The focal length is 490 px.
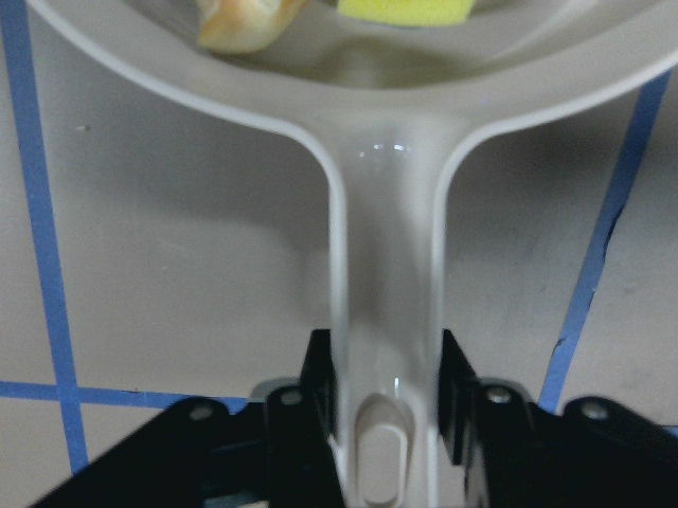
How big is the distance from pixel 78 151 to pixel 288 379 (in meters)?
0.139

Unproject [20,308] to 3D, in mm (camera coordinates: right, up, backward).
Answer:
(-141, -24, -214)

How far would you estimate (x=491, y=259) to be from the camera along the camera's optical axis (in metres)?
0.214

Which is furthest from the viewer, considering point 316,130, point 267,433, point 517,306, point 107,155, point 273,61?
point 517,306

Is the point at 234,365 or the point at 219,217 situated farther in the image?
the point at 234,365

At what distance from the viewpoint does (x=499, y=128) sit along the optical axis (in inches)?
5.51

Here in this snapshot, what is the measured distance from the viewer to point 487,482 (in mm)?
82

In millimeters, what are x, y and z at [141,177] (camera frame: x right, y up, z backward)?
(-82, 31, -198)

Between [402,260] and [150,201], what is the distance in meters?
0.110

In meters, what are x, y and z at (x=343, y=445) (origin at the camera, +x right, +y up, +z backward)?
(0.000, -0.056, -0.142)

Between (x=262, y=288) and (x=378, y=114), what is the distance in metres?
0.095

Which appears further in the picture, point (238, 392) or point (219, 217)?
point (238, 392)

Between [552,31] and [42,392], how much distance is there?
262 mm

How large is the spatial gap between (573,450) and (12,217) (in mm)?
217

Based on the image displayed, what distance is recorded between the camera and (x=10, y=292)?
0.692 feet

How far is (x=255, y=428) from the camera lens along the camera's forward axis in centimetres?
10.3

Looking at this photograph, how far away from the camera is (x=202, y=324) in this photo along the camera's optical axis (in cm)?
21.8

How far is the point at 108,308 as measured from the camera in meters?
0.215

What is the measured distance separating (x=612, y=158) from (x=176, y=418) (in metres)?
0.192

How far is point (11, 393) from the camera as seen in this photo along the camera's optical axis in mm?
231

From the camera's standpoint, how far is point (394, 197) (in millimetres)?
157

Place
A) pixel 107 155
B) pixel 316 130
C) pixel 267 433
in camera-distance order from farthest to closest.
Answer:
pixel 107 155
pixel 316 130
pixel 267 433
